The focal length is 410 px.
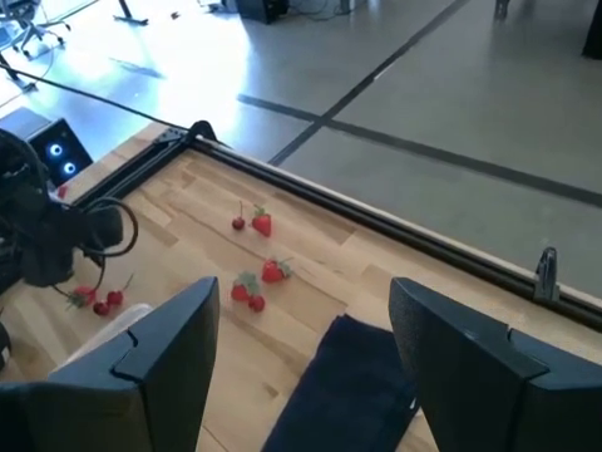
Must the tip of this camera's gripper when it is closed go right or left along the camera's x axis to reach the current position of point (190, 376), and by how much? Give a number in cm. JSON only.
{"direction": "left", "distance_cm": 2.5}

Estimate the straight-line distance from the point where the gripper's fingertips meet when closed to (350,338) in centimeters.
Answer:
42.4

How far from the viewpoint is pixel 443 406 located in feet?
0.276

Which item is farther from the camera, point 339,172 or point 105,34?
point 105,34

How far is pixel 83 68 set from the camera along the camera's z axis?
3826mm

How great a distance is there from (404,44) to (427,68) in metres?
0.380

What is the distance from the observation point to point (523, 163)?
189.0 centimetres

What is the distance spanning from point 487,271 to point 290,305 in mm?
261

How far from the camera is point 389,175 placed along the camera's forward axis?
200.2 cm

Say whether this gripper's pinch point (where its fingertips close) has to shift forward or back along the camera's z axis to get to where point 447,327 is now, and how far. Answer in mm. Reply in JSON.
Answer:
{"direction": "back", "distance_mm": 28}

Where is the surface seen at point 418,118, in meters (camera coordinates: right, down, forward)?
(0.634, -0.584, 2.259)

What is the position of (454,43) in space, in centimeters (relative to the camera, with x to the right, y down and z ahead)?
(100.0, -119.2, 271.2)

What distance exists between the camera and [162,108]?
2.923 metres

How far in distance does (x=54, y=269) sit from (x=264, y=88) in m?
2.510

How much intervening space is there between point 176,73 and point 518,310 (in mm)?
3357

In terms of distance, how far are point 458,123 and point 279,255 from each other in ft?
6.020

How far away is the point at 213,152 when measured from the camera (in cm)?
85.1

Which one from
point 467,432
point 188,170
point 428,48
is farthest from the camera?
point 428,48

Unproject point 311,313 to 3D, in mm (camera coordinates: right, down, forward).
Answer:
(14, 118, 559)

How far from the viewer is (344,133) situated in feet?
7.508

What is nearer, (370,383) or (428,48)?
(370,383)

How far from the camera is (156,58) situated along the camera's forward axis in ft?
11.790

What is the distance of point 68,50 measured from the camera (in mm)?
4308

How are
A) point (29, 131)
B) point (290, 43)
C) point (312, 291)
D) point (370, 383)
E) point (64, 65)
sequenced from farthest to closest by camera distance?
point (64, 65)
point (290, 43)
point (29, 131)
point (312, 291)
point (370, 383)

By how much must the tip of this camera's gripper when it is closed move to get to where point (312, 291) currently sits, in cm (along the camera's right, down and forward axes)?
(1.2, 7.5, 47.3)

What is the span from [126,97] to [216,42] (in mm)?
950
